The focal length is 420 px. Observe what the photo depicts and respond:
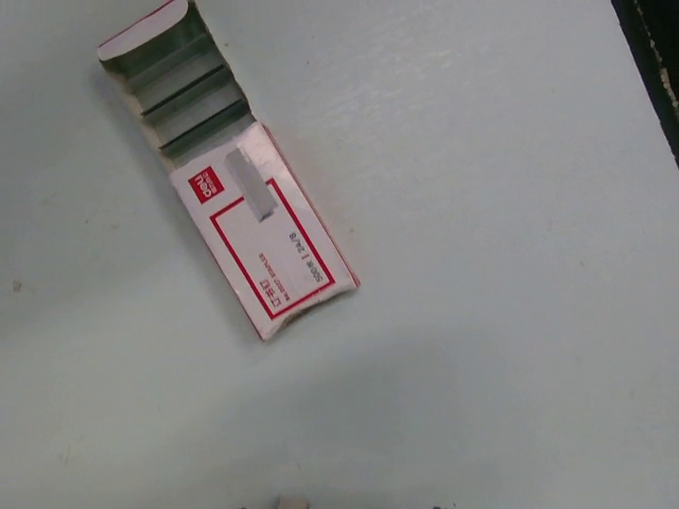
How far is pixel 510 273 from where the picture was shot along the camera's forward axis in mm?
133

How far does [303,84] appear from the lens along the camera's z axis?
12.5 cm

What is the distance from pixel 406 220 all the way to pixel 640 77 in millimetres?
81

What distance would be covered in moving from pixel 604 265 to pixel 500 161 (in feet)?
0.158

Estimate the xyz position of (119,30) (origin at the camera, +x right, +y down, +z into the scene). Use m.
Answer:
(-0.066, -0.067, 0.121)

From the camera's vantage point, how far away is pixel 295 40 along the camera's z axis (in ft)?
0.392

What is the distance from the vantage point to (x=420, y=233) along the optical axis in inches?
5.19

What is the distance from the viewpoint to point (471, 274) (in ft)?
0.435

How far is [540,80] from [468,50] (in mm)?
24

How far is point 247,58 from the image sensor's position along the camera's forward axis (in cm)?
12.1

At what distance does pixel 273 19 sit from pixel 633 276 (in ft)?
0.450

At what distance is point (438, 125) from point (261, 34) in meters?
0.059

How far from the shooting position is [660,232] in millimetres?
132

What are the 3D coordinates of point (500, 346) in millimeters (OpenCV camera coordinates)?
(51, 29, 134)

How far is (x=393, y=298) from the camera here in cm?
13.3

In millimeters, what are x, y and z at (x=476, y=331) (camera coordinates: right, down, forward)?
(43, 24, 134)

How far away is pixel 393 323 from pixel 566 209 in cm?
6.7

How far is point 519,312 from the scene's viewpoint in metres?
0.134
